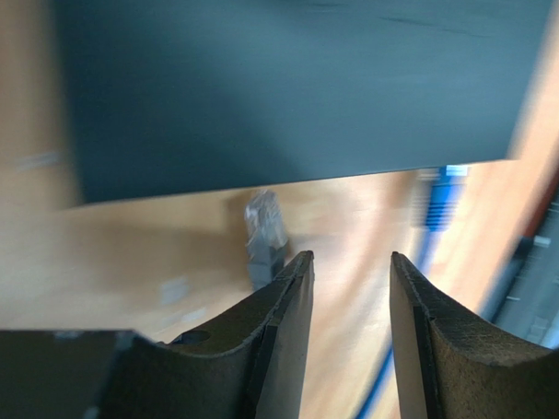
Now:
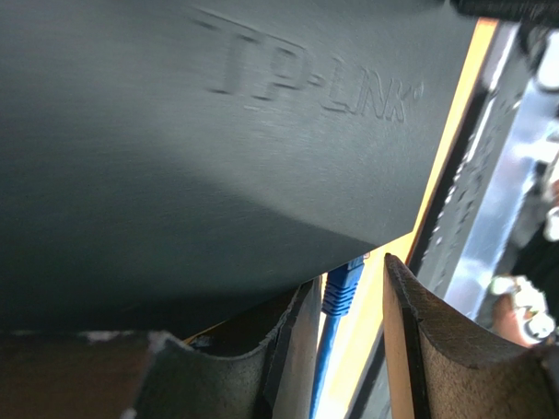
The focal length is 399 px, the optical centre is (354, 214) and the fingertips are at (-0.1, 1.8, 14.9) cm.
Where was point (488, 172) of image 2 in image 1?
out of view
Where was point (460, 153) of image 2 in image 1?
out of view
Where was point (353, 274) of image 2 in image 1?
[444, 187]
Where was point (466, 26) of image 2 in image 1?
out of view
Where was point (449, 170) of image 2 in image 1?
out of view
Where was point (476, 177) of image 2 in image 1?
out of view
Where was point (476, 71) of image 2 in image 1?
out of view
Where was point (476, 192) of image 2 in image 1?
out of view
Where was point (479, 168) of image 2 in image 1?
out of view
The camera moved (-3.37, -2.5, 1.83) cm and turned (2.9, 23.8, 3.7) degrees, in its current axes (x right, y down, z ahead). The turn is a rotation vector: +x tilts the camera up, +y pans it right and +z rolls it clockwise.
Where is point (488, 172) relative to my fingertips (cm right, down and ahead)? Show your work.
In image 1: out of view, so can't triangulate
Depth by eye: about 37.5 cm
Right of the camera = (x - centre x) * depth / focal length = (488 - 354) * 37.5 / 399 = 12.6 cm
Down from the camera = (y - centre y) * depth / focal length = (172 - 214) * 37.5 / 399 = -3.9 cm
Offset = (right, down, depth) - fingertips = (12.6, -3.9, 37.5) - (-0.1, 1.8, 14.9) = (12.7, -5.7, 22.6) cm
Between the fingers? no
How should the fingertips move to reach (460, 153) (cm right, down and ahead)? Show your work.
In image 1: out of view, so can't triangulate
Depth by eye: about 29.4 cm
Right of the camera = (x - centre x) * depth / focal length = (460 - 354) * 29.4 / 399 = 7.8 cm
Down from the camera = (y - centre y) * depth / focal length = (153 - 214) * 29.4 / 399 = -4.5 cm
Offset = (right, down, depth) - fingertips = (7.8, -4.5, 29.4) - (-0.1, 1.8, 14.9) = (7.9, -6.3, 14.5) cm
Between the fingers? no
